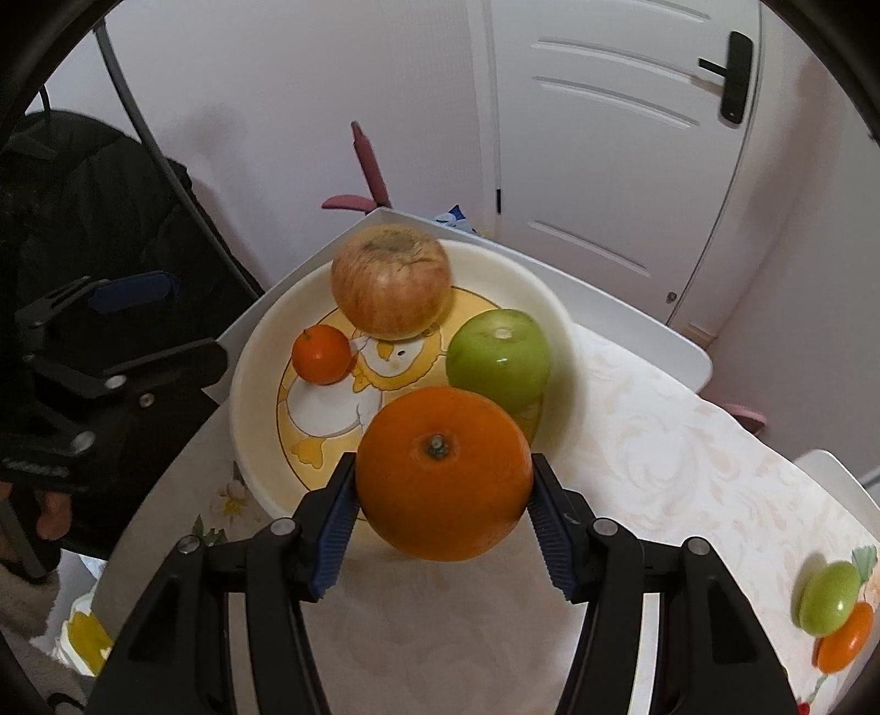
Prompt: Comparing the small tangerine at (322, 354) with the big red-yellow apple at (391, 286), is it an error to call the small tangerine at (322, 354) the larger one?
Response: yes

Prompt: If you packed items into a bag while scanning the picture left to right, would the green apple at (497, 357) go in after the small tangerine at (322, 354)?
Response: yes

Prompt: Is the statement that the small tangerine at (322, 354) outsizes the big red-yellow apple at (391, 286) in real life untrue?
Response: yes

